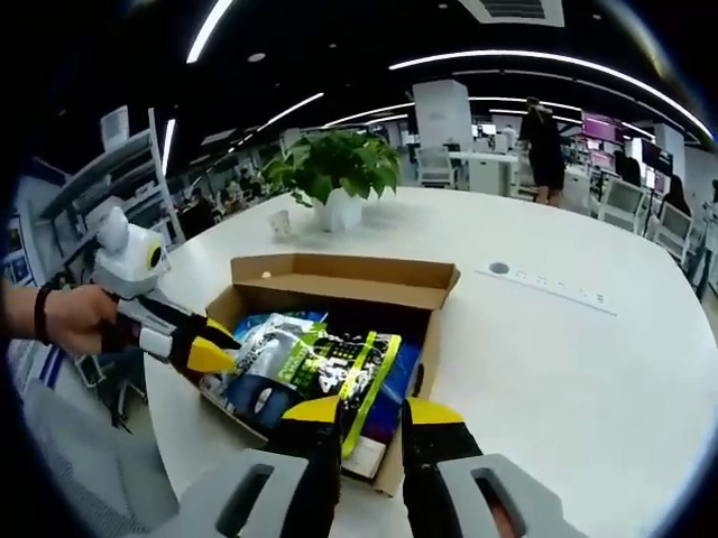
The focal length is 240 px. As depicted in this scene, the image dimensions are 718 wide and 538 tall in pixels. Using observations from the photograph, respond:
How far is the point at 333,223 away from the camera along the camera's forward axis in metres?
0.654

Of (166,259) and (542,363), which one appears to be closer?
(542,363)

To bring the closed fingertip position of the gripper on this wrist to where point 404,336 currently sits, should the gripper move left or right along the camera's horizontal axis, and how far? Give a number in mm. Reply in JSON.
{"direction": "right", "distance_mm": 21}

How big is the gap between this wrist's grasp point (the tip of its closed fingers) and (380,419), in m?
0.047

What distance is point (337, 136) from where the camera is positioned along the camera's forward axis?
50.1cm

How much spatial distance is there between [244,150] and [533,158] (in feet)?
20.004

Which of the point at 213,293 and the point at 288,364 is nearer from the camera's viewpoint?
the point at 288,364

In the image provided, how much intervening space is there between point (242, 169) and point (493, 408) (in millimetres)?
6527

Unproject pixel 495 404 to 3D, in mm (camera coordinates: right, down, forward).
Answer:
(130, 121, 199)

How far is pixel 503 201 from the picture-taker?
0.754m

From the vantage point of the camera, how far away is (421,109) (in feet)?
14.128

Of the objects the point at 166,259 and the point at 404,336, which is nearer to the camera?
the point at 404,336

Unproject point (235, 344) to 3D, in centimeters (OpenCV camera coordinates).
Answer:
(-15.1, 6.4, 23.0)

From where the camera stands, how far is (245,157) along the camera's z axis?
4.766m

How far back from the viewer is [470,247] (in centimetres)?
47.8

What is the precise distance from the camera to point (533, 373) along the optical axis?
0.698 feet

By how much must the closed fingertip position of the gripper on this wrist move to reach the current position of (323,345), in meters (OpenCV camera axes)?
(-0.054, -0.002, 0.083)

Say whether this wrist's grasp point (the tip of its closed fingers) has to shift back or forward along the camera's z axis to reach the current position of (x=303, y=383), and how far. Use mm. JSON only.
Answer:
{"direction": "forward", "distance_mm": 51}

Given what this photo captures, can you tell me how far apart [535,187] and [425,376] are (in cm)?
295.7

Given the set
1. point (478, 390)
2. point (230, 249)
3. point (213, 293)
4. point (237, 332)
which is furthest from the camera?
point (230, 249)

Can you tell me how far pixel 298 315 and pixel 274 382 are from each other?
98mm

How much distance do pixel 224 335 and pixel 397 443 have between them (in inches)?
8.15

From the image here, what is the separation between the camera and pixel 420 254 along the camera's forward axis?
0.480 meters

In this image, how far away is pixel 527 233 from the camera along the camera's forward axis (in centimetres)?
50.2

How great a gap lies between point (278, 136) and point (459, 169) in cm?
472.7

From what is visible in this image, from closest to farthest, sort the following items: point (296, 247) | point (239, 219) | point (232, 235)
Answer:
point (296, 247) < point (232, 235) < point (239, 219)

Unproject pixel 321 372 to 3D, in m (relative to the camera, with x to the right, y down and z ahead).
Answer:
(-0.040, 0.071, 0.185)
